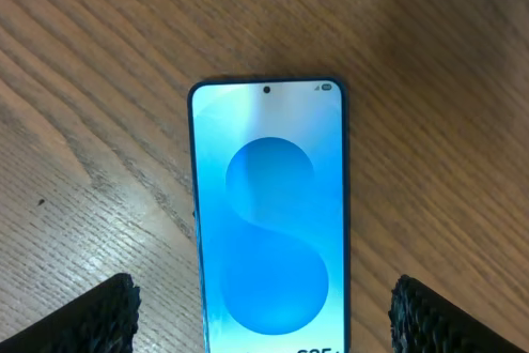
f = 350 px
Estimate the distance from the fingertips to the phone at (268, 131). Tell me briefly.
I estimate 8.9 centimeters.
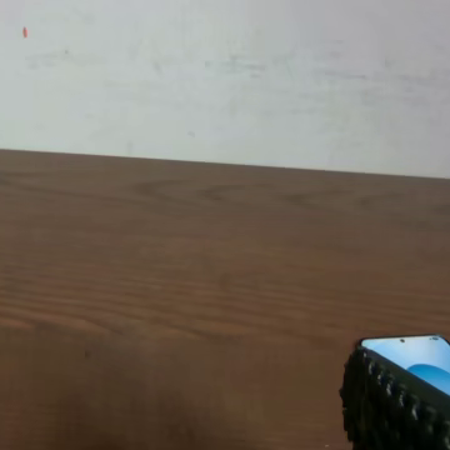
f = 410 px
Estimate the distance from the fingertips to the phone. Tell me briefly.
I estimate 29.4 centimeters.
